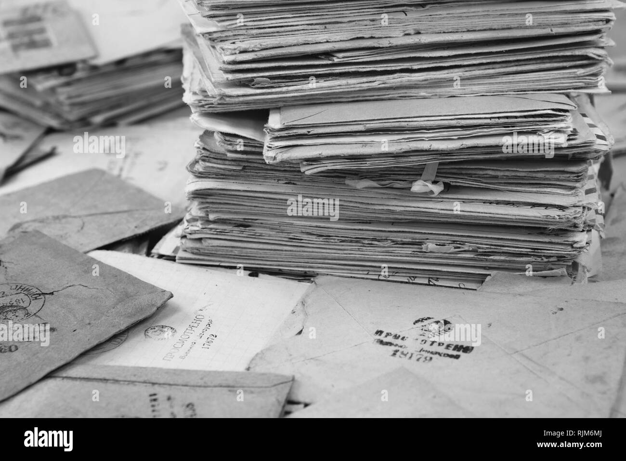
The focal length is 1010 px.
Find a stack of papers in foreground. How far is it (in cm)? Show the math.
Pixel: (400, 200)
Endpoints: (193, 200), (594, 179)
Size in the image = sqrt((594 - 193)^2 + (200 - 179)^2) = 402 px
Real size: about 15.9 cm
Depth = focal length * real size / size in the image = 1010 * 15.9 / 402 = 39.9 cm
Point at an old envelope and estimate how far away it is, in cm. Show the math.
Pixel: (199, 318)
Endpoints: (73, 363), (296, 303)
Size in the image = sqrt((296 - 73)^2 + (363 - 303)^2) = 231 px
Real size: about 9.1 cm
Depth = focal length * real size / size in the image = 1010 * 9.1 / 231 = 39.8 cm
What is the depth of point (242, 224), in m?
0.421
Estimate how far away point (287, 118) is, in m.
0.380
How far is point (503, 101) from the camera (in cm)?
38.3
